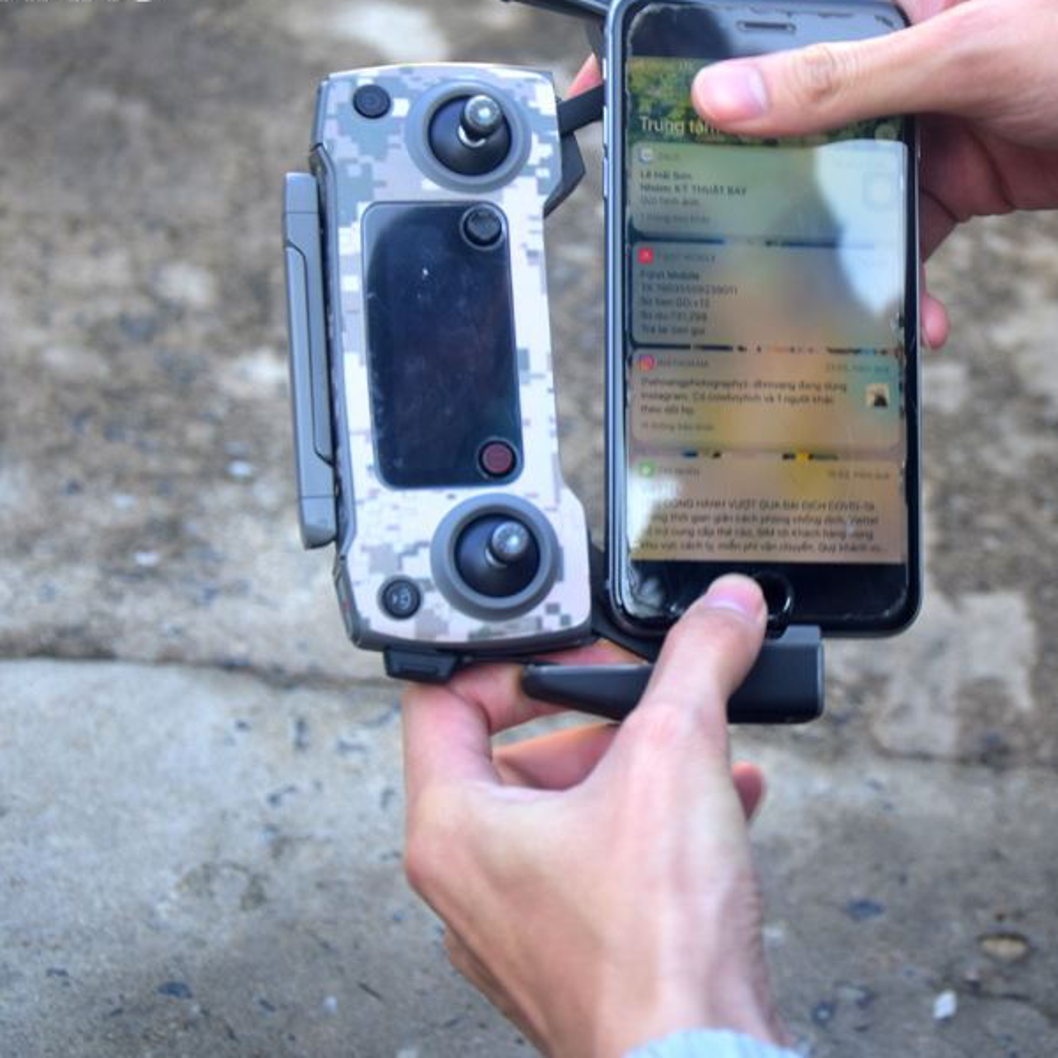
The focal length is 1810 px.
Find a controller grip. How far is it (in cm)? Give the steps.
Position in the image: (749, 703)
Endpoints: (523, 689), (820, 679)
Size in pixels = sqrt((820 - 523)^2 + (689 - 679)^2) = 297 px
Physical size: about 6.3 cm
Distance from the camera = focal length * physical size / size in pixels = 1810 * 6.3 / 297 = 38.4 cm
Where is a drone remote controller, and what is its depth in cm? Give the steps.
Position in the image: (458, 380)
Endpoints: (394, 68), (532, 693)
Size in pixels = sqrt((532 - 394)^2 + (693 - 68)^2) = 640 px
Physical size: about 13.6 cm
Distance from the camera = focal length * physical size / size in pixels = 1810 * 13.6 / 640 = 38.5 cm
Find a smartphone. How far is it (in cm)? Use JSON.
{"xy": [758, 331], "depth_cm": 41.0}
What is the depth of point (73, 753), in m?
0.470
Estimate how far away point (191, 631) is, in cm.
50.7
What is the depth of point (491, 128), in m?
0.383
